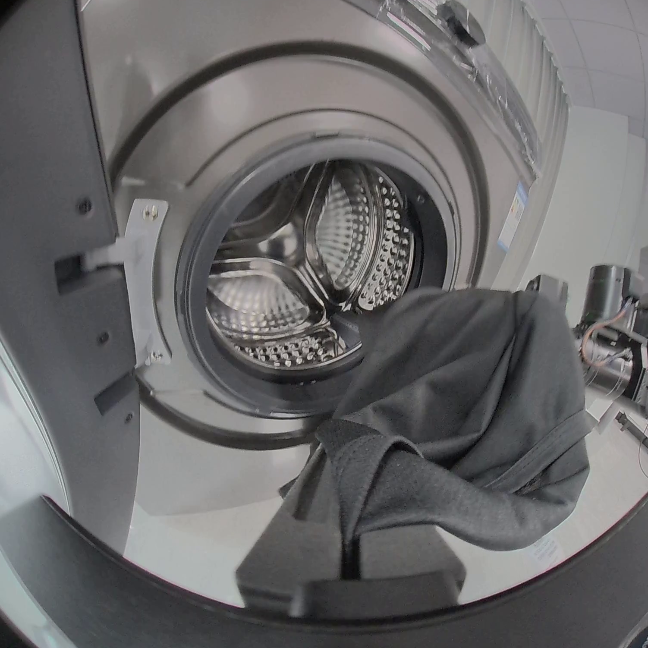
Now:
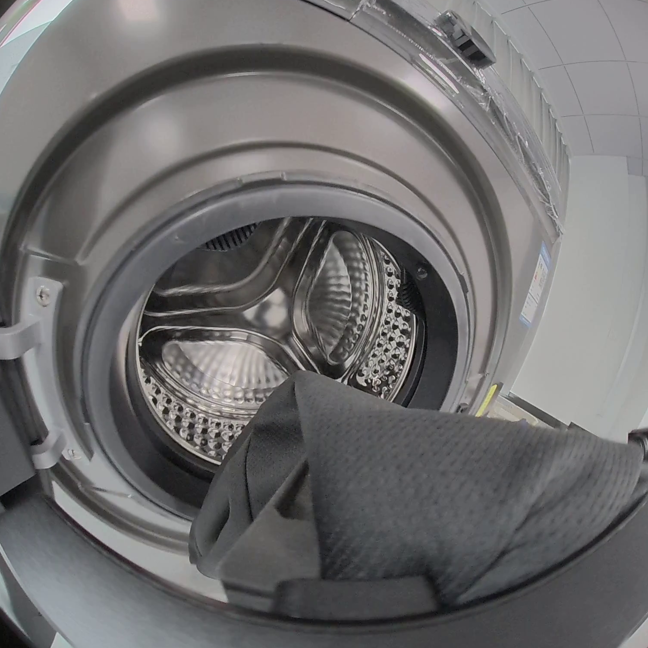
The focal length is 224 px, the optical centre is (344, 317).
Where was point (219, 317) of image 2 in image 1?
[234, 251]
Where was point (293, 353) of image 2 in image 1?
[305, 280]
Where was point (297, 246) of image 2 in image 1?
[305, 185]
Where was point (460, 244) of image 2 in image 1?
[448, 179]
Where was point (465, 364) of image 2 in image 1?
[453, 273]
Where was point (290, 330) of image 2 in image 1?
[303, 258]
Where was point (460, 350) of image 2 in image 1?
[448, 261]
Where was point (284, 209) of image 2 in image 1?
[334, 154]
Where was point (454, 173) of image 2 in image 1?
[445, 127]
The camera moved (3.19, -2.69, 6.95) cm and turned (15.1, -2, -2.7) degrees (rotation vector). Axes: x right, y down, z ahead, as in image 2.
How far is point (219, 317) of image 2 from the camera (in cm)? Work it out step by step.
Same point in image 1: (234, 251)
Lens distortion: too large to triangulate
Estimated depth ≈ 36.8 cm
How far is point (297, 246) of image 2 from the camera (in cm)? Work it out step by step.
Same point in image 1: (305, 185)
Lens distortion: too large to triangulate
Estimated depth ≈ 39.9 cm
